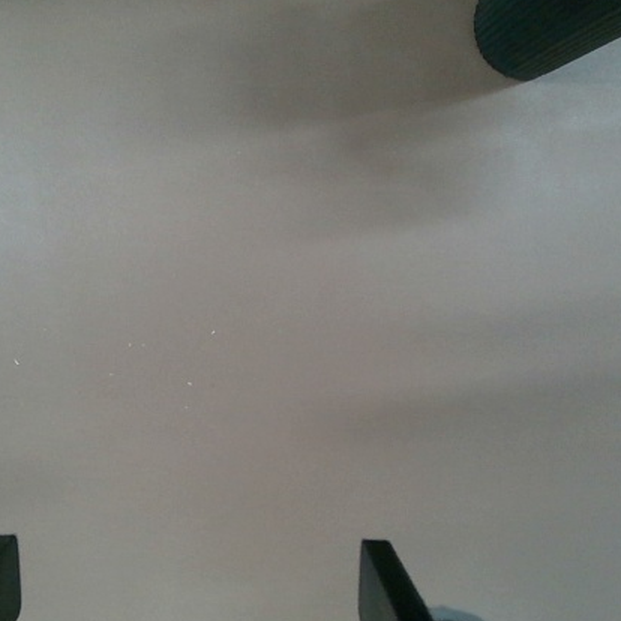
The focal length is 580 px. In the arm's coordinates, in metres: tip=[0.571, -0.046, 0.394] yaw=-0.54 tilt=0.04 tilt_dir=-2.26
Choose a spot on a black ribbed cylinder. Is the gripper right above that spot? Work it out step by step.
Black ribbed cylinder: at (588, 26)
Where the gripper would land: (220, 340)
Gap right in the image ≈ 0.255 m
Gap up in the image ≈ 0.231 m
Image right, in the arm's axes = (cos(yaw), sin(yaw)) = (cos(-0.54), sin(-0.54)) = (0.858, -0.514)
Image up, in the arm's axes = (-sin(yaw), cos(yaw)) = (0.514, 0.858)
Move = gap right × image right + gap up × image up = 0.255 × (0.858, -0.514) + 0.231 × (0.514, 0.858) = (0.338, 0.067) m
Target = tip + move = (0.571, -0.046) + (0.338, 0.067) = (0.909, 0.021) m
Length of the move = √(0.338² + 0.067²) = 0.345 m
Lined up (within 0.02 m)? 0.345 ≥ 0.02, so no
